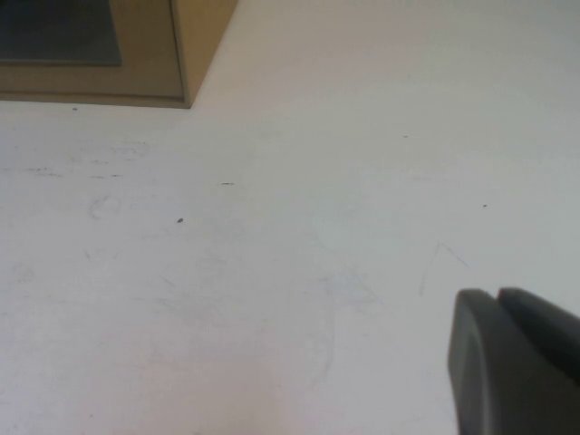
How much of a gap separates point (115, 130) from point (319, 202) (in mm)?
182

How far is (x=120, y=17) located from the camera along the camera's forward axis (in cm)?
40.7

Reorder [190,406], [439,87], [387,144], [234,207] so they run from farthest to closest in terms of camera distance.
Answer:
[439,87]
[387,144]
[234,207]
[190,406]

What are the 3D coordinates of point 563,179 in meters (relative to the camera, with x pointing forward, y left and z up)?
(0.371, -0.188, 0.029)

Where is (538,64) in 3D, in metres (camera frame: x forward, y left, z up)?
(0.504, -0.233, 0.145)

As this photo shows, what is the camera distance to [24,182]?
0.381 metres

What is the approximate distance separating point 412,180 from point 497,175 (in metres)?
0.058

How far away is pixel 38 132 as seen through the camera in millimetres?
432

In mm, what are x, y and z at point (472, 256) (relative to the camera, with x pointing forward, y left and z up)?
(318, -109, -19)

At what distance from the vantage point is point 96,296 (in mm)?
300

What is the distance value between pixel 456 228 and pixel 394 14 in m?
0.356

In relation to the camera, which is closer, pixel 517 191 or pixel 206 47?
pixel 517 191

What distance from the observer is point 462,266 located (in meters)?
0.311

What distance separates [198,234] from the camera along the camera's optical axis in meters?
0.337

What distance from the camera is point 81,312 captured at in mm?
292

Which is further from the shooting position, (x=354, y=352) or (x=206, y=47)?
(x=206, y=47)

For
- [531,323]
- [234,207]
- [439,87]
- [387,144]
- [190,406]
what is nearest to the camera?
[531,323]

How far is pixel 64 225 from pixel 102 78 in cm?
15.3

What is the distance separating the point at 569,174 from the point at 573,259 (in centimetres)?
8.7

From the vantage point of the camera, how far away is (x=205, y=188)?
372 millimetres

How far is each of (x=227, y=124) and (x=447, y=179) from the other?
6.87 inches

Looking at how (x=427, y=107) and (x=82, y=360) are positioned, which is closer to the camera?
(x=82, y=360)

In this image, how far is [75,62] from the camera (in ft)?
1.433
